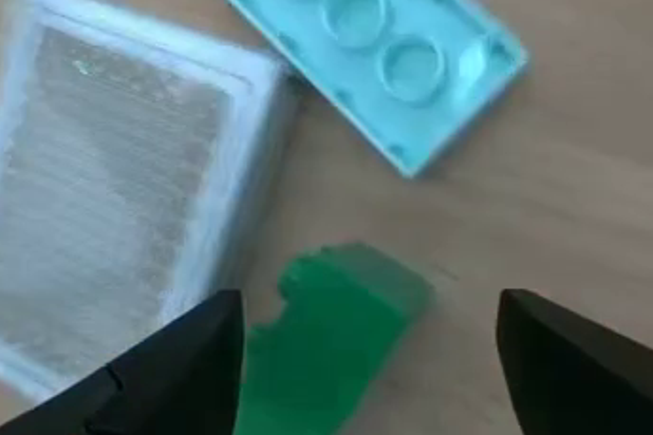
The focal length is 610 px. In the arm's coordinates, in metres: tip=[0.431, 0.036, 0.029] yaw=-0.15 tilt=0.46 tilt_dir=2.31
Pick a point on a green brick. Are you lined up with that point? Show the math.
Green brick: at (317, 361)
Going straight down, the gripper lands at: (368, 312)
Offset right in the image ≈ -0.008 m
Offset up in the image ≈ -0.008 m
Image right, in the arm's axes = (cos(yaw), sin(yaw)) = (cos(-0.15), sin(-0.15)) = (0.989, -0.149)
Image up, in the arm's axes = (-sin(yaw), cos(yaw)) = (0.149, 0.989)
Move = offset right × image right + offset up × image up = -0.008 × (0.989, -0.149) + (-0.008) × (0.149, 0.989) = (-0.009, -0.007) m
Target = tip + move = (0.431, 0.036) + (-0.009, -0.007) = (0.422, 0.029) m
Length of the move = √((-0.009)² + (-0.007)²) = 0.011 m
Lined up (within 0.02 m)? 0.011 < 0.02, so yes
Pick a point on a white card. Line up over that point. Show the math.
White card: at (109, 206)
Going straight down, the gripper lands at: (368, 312)
Offset right in the image ≈ -0.061 m
Offset up in the image ≈ 0.017 m
Image right, in the arm's axes = (cos(yaw), sin(yaw)) = (cos(-0.15), sin(-0.15)) = (0.989, -0.149)
Image up, in the arm's axes = (-sin(yaw), cos(yaw)) = (0.149, 0.989)
Move = offset right × image right + offset up × image up = -0.061 × (0.989, -0.149) + 0.017 × (0.149, 0.989) = (-0.058, 0.026) m
Target = tip + move = (0.431, 0.036) + (-0.058, 0.026) = (0.373, 0.062) m
Length of the move = √((-0.058)² + 0.026²) = 0.064 m
Lined up already (within 0.02 m)? 0.064 ≥ 0.02, so no
